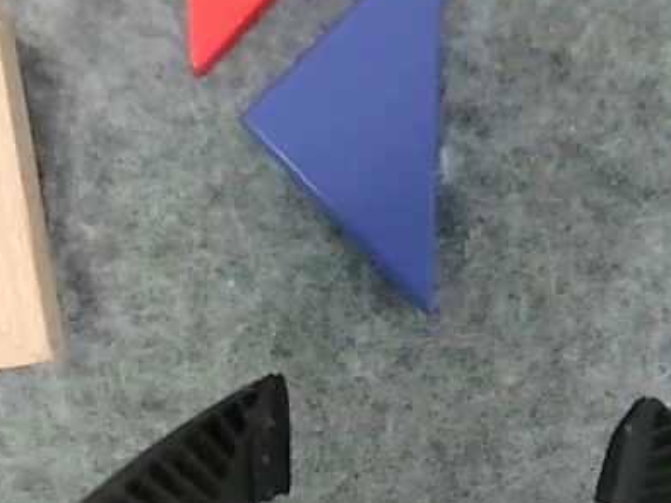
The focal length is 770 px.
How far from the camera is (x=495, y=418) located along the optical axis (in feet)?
0.49

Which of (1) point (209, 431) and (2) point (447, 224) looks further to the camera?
(2) point (447, 224)

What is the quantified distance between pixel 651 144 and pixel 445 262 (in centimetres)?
4.6

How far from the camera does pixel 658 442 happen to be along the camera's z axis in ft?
0.36

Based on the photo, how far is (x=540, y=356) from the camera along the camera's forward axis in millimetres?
149

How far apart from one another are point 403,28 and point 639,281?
0.07m

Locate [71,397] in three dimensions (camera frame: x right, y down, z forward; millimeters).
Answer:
(-48, 27, 142)

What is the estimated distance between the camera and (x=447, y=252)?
5.76 inches

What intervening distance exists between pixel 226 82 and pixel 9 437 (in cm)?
7.6

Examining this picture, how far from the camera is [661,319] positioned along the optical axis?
0.15m

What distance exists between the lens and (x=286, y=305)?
14.4 cm

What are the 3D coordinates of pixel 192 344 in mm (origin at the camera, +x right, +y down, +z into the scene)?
(-27, 17, 143)

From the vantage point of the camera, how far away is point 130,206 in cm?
14.1

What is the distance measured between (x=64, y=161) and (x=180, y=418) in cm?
5.1

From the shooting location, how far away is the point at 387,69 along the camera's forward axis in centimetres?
13.4

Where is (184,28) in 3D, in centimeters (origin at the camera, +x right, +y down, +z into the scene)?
(-2.7, -4.0, 13.9)

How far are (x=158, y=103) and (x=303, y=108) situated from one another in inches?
1.06

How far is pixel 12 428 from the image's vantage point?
141 mm

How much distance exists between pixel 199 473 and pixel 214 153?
6.1 cm

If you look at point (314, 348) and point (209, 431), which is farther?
point (314, 348)

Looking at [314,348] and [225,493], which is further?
[314,348]
